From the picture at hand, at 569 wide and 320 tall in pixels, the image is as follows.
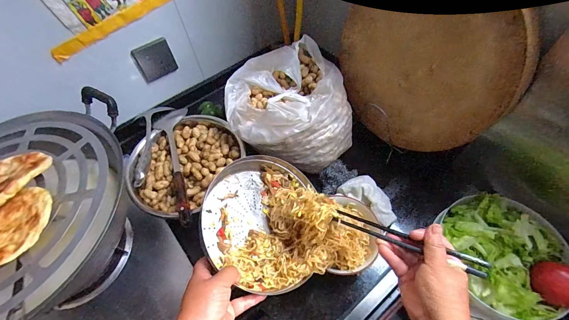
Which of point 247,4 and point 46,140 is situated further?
point 247,4

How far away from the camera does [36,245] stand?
36.0 centimetres

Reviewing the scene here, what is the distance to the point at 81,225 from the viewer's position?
37.5cm

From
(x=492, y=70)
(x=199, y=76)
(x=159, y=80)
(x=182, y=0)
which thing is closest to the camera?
(x=492, y=70)

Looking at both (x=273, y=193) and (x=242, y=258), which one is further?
(x=273, y=193)

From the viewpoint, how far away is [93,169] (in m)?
0.429

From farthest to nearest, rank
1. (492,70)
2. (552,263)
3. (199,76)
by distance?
(199,76), (552,263), (492,70)

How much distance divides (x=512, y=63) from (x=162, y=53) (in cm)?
68.1

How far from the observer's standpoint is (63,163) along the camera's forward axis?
43.8cm

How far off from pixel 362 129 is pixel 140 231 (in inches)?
21.28

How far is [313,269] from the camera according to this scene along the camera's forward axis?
0.429 metres

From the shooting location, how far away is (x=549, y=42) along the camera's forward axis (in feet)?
1.262

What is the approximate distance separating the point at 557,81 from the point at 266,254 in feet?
2.435

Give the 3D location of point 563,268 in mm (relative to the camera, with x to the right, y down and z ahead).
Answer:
(451, 175, 446)

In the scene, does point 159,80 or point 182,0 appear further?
point 159,80

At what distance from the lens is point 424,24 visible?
474 millimetres

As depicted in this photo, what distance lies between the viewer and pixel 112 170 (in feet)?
1.388

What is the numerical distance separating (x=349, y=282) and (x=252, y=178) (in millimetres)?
268

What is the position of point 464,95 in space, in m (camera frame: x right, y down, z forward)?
(0.300, -0.108, 0.458)

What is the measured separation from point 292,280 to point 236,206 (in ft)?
0.481

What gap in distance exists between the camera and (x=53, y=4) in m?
0.485

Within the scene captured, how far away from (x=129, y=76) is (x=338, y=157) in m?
0.524

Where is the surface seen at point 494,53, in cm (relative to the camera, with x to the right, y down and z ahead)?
(30.7, -15.6, 40.3)
